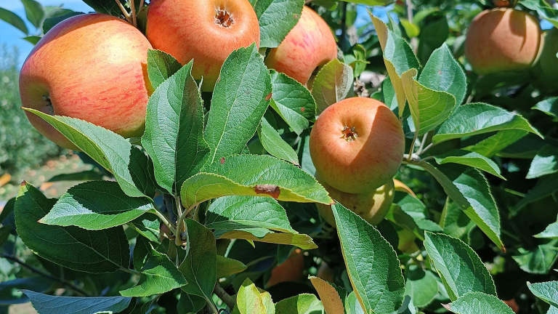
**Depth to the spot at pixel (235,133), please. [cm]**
Roughly 41.9 cm from the viewpoint.

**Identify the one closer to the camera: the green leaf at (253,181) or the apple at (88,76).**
The closer one is the green leaf.

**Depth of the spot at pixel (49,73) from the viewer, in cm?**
41.6 cm or so.

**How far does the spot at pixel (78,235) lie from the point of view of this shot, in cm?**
Depth: 45.0 cm.

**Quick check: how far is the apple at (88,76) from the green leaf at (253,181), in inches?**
They're about 5.4 in apart.

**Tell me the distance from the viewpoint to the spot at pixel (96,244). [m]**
It's roughly 0.456 m from the lens.

